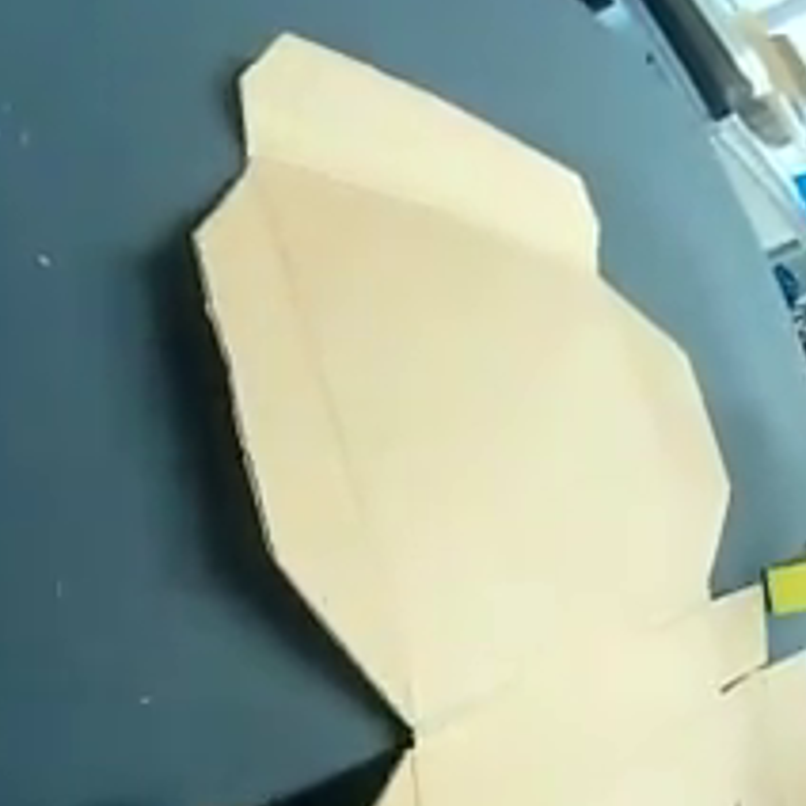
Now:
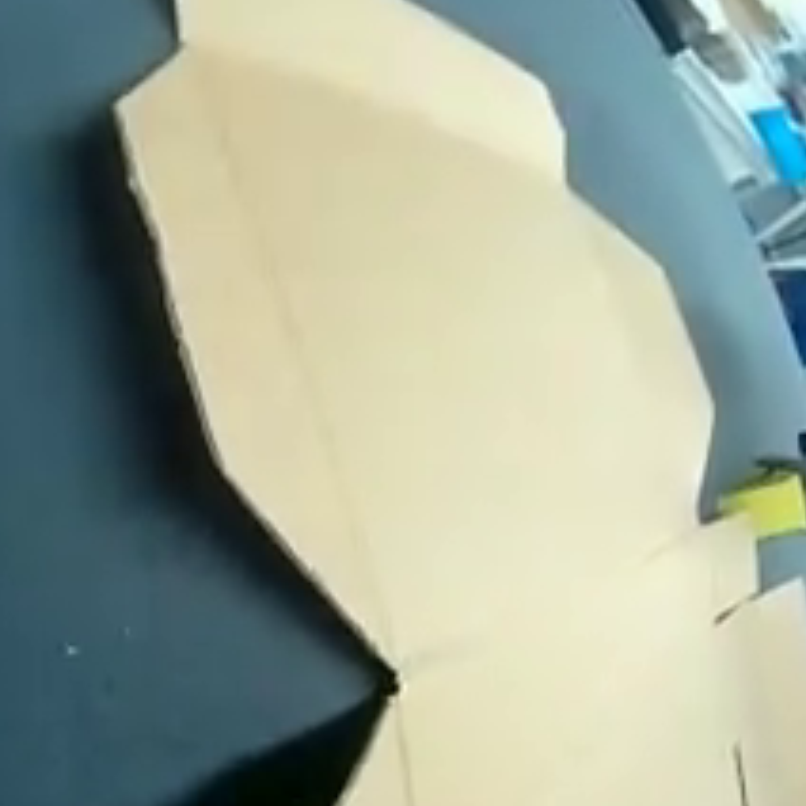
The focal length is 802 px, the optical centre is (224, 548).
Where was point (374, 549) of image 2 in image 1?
[394, 623]
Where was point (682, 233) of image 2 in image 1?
[711, 314]
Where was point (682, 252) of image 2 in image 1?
[709, 334]
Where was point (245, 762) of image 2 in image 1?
[271, 803]
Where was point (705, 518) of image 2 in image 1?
[716, 593]
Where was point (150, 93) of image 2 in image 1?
[222, 216]
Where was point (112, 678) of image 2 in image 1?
[167, 725]
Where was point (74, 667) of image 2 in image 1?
[137, 714]
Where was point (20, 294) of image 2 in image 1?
[103, 397]
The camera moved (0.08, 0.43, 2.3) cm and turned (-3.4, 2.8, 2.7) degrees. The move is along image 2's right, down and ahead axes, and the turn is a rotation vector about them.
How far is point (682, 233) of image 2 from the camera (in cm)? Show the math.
Same point in image 1: (711, 314)
Lens distortion: too large to triangulate
Depth ≈ 37.6 cm
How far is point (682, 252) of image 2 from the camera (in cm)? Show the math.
Same point in image 1: (709, 334)
Lens distortion: too large to triangulate
Depth ≈ 36.4 cm
